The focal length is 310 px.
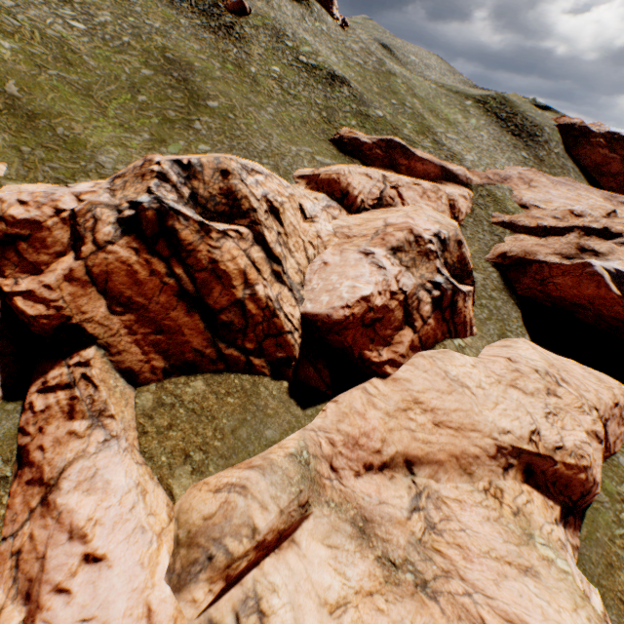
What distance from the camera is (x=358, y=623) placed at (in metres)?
11.2

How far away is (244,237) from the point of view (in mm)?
17078

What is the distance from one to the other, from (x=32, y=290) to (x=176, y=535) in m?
12.1

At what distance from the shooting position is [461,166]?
136 ft

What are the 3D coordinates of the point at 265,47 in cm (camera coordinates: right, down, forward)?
(-610, -3484, 4106)

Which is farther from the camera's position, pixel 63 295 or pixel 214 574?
pixel 63 295

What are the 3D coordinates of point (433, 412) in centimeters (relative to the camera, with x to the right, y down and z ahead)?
(678, 564, 1744)

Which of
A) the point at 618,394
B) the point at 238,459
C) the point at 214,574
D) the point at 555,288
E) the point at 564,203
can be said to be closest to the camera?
the point at 214,574

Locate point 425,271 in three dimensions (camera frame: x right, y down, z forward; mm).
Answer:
(7577, -2699, 20812)

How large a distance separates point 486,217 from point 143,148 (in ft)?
117

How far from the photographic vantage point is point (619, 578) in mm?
17031

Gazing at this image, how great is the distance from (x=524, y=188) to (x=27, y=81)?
179 feet

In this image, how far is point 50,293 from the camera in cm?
1377

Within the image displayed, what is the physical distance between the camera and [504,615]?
11.0m

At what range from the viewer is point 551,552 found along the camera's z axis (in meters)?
13.9

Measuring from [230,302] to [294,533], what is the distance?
36.2ft

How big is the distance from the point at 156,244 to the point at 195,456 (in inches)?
405

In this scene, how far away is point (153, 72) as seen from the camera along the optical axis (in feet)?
102

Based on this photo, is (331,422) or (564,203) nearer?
(331,422)

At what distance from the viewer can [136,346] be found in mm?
15172

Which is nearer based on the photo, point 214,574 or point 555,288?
point 214,574

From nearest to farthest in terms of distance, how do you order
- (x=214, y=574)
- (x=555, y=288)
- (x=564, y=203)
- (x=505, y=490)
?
(x=214, y=574) < (x=505, y=490) < (x=555, y=288) < (x=564, y=203)

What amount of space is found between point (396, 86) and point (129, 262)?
5430cm
